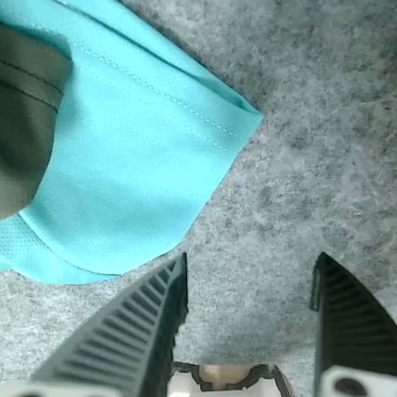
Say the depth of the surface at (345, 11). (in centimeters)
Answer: 13 centimeters from the camera.
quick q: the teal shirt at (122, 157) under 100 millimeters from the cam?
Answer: no
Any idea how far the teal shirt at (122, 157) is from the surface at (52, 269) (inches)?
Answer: About 2 inches, straight-line.
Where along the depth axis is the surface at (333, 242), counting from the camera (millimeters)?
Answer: It's 190 millimeters away.
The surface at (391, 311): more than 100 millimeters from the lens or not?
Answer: yes
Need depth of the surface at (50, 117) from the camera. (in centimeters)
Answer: The camera is 14 centimeters from the surface at (50, 117).
